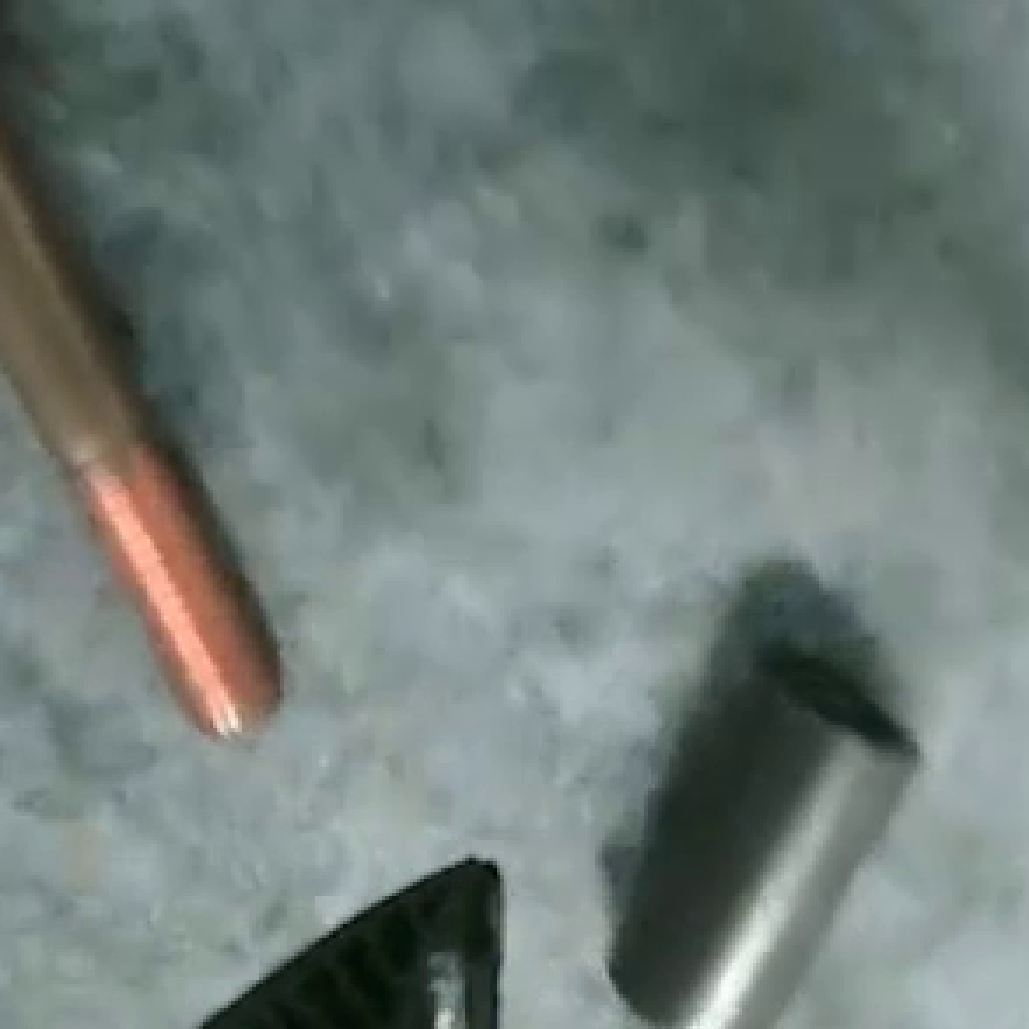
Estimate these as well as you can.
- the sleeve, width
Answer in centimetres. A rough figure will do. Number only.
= 2
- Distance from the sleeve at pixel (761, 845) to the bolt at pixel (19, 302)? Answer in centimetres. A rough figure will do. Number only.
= 8
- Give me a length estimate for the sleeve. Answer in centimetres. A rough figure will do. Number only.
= 4
